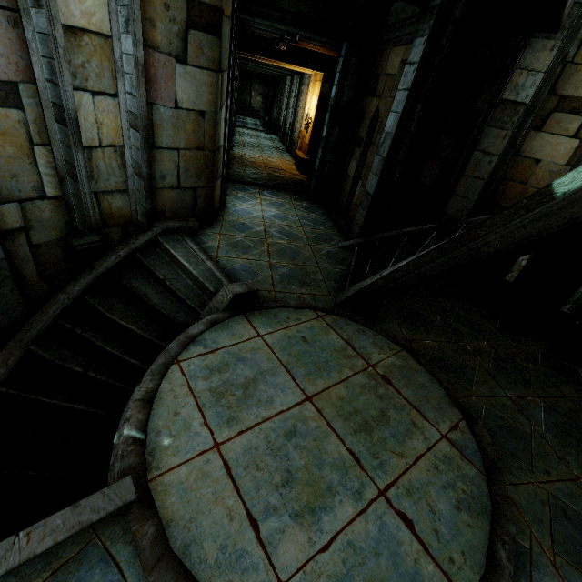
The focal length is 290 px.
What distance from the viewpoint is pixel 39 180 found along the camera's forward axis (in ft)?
12.3

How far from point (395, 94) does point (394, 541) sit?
690 cm

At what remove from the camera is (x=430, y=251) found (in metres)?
3.57

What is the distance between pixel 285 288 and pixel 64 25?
4.13 m

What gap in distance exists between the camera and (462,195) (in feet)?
16.7

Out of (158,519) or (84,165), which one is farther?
(84,165)

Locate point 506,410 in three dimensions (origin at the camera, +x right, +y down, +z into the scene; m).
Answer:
(2.55, 1.42, 3.45)

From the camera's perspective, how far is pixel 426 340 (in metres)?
4.27

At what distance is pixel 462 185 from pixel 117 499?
6.11 metres

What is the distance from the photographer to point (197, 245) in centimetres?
511

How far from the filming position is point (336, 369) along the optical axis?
11.3 feet

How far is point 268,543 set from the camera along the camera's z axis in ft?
6.59

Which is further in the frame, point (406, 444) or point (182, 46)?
point (182, 46)

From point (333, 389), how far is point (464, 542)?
5.08 ft

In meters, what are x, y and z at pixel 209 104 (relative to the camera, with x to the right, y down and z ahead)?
(-1.34, -3.07, 4.79)

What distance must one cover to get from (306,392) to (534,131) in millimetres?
5332

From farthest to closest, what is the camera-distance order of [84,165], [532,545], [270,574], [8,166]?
[84,165] → [8,166] → [532,545] → [270,574]

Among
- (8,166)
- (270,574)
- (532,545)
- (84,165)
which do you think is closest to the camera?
(270,574)

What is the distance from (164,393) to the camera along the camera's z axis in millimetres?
2771

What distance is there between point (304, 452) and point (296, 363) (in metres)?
1.02

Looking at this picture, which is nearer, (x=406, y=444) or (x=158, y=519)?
(x=158, y=519)

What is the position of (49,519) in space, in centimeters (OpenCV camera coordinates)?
(-152, 144, 183)

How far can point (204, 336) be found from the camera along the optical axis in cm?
347
